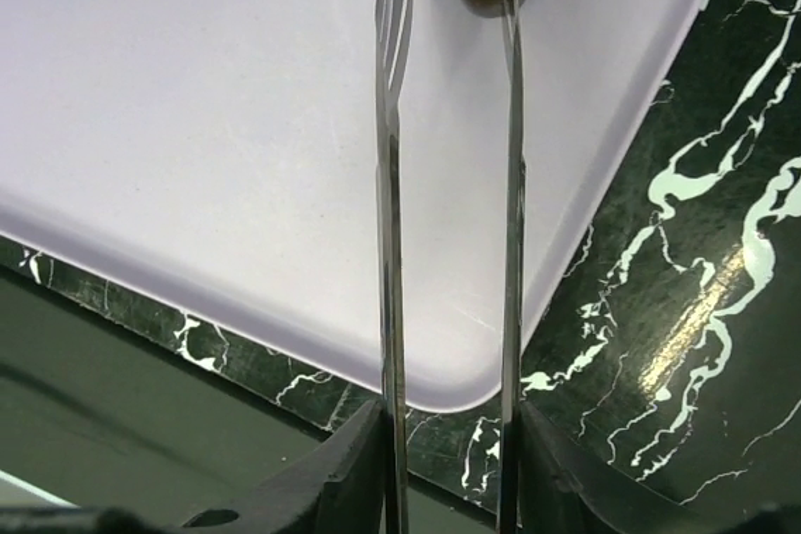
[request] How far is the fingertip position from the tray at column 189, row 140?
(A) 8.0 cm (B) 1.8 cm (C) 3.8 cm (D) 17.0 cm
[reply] D
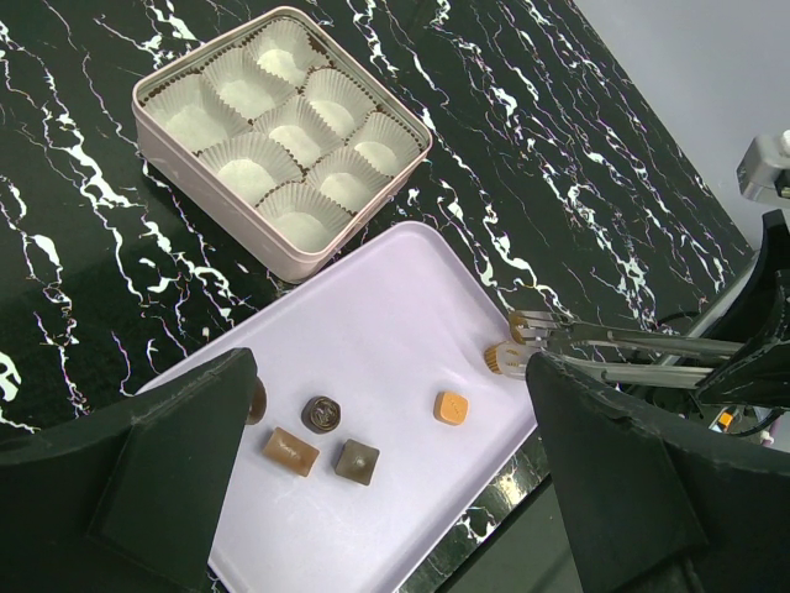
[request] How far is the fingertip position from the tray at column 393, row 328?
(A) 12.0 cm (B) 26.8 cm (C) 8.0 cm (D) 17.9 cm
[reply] B
